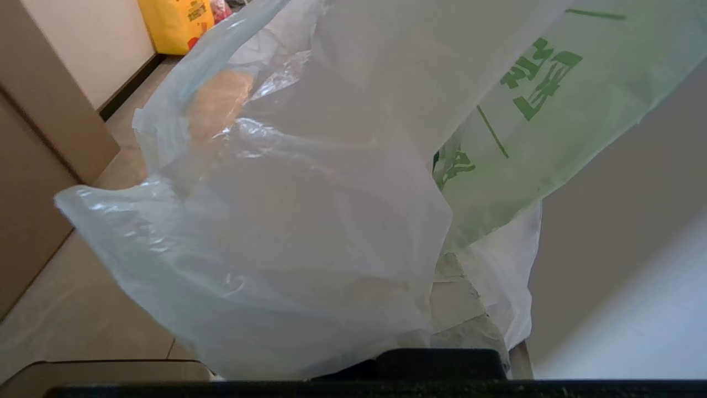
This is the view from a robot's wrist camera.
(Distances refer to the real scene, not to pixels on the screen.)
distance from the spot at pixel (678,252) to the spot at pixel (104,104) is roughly 162 cm
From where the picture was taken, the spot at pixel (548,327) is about 57 cm away.
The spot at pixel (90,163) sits 105 cm from the camera.
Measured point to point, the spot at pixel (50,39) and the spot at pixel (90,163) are 43 cm apart.
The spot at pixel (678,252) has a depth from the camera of 33 cm.
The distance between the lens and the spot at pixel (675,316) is 33 cm.
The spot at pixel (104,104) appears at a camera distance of 131 cm.
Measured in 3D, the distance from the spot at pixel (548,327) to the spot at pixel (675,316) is 26 cm.
